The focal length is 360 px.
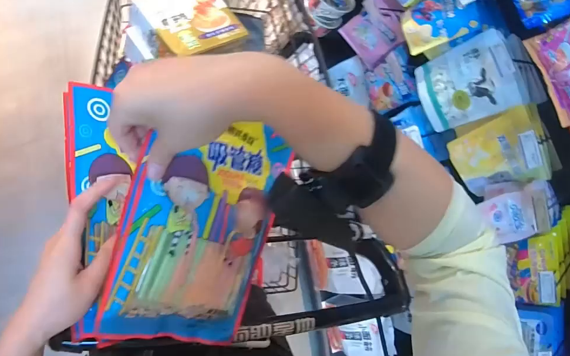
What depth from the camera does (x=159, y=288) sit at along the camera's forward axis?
29.8 cm

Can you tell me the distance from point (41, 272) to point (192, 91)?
0.205 m

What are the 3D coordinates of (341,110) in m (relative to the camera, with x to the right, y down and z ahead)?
(0.037, -0.042, 0.225)

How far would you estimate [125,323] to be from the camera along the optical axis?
0.928 feet

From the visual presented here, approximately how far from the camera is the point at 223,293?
35.1 cm

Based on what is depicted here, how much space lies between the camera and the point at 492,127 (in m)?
0.705

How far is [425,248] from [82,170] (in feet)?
1.004

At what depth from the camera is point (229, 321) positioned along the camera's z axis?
1.219 feet

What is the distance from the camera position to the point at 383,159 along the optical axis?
23.1 cm

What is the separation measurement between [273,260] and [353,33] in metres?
0.737

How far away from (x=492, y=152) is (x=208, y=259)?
681 millimetres

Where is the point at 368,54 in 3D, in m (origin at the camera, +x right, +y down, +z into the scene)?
(0.291, -0.402, 1.126)

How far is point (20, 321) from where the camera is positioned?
0.224 m

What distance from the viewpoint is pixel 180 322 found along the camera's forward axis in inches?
12.77

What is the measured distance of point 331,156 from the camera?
0.765 ft

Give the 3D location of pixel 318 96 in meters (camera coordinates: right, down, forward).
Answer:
(0.022, -0.050, 0.222)

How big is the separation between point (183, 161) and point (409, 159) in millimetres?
185
